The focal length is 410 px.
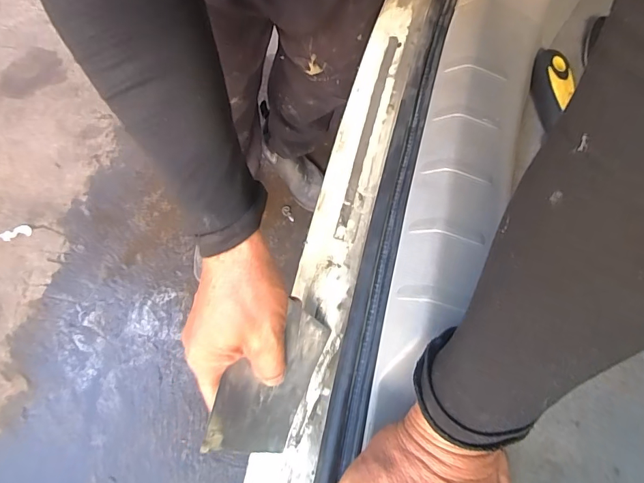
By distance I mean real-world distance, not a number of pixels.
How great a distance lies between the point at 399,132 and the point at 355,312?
0.162 meters

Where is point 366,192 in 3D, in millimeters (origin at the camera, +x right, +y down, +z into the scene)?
(44, -48, 401)

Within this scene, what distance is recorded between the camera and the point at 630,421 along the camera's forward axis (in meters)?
0.325

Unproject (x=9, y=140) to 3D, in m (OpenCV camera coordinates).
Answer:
(-0.832, -0.268, 1.094)

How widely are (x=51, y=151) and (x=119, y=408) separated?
2.233ft

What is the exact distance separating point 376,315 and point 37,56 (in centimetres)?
134.0

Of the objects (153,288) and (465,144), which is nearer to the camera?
(465,144)

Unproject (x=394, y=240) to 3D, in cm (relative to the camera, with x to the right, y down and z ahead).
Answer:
(5.8, -0.1, 32.8)

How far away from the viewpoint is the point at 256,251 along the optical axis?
0.887 feet

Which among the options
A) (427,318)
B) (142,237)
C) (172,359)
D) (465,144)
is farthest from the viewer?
(142,237)

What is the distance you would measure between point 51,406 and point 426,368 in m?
0.990

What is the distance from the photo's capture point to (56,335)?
944 millimetres

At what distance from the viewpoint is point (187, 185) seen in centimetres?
25.2

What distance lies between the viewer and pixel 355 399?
290 mm

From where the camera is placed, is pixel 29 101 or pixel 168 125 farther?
pixel 29 101

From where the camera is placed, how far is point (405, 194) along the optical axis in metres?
0.342

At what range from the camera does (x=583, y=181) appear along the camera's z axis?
0.137 meters

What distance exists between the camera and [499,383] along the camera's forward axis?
18.7 centimetres

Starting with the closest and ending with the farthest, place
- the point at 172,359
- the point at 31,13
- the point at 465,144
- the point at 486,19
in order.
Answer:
the point at 465,144
the point at 486,19
the point at 172,359
the point at 31,13

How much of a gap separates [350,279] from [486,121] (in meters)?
0.181

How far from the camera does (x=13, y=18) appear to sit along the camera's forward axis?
1.223 m

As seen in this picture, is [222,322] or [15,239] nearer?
[222,322]

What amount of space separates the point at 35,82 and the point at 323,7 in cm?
105.0
